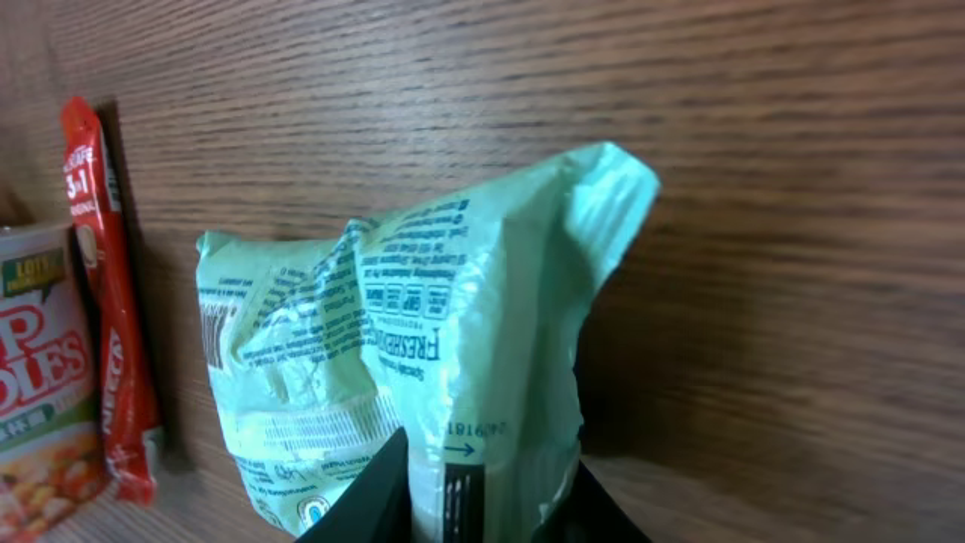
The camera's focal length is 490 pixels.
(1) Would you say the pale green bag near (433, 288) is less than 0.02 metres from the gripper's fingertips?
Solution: No.
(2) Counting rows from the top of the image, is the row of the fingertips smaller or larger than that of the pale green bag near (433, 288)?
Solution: Larger.
